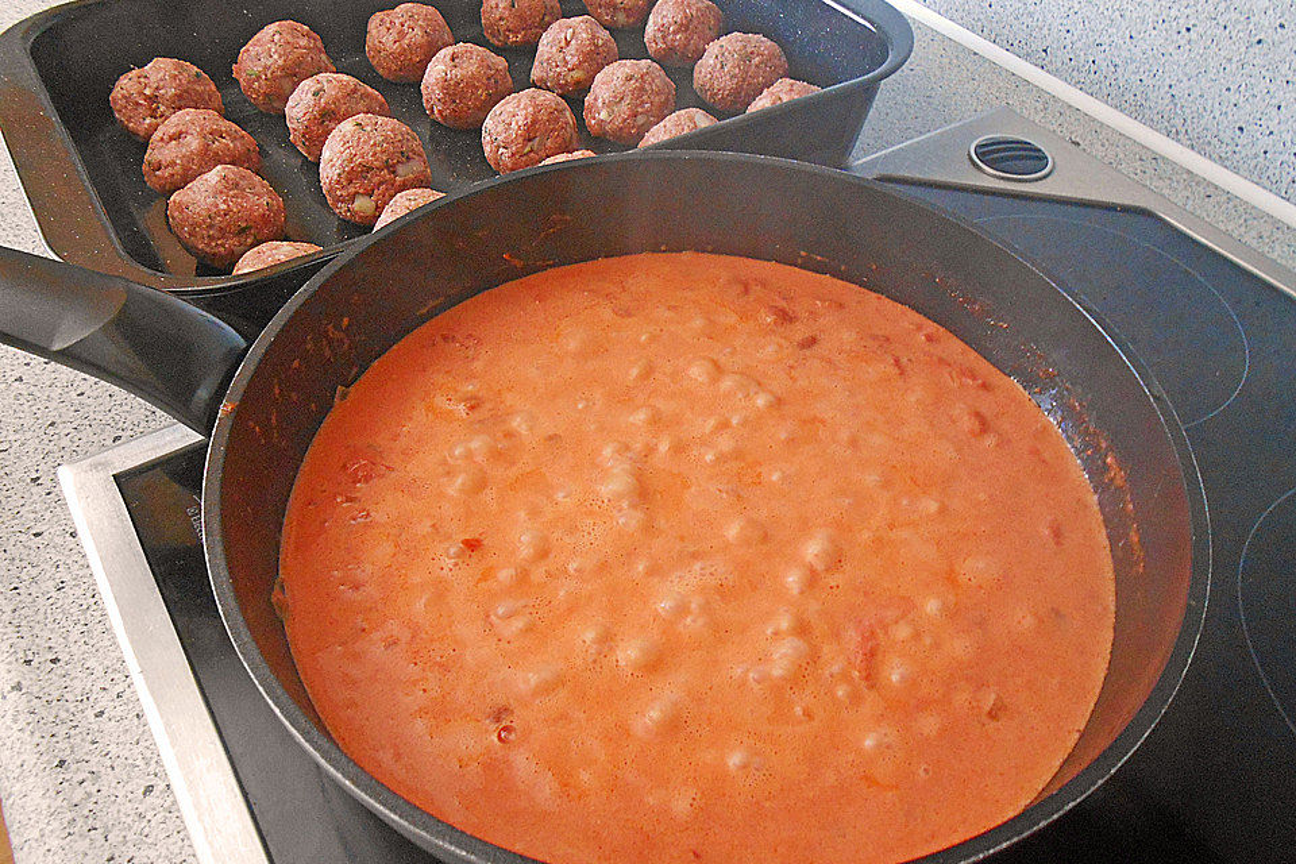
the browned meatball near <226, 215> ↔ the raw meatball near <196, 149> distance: 48 millimeters
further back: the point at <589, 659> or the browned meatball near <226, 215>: the browned meatball near <226, 215>
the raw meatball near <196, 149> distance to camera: 469 millimeters
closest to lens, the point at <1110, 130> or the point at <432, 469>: the point at <432, 469>
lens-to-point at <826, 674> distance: 316 millimeters
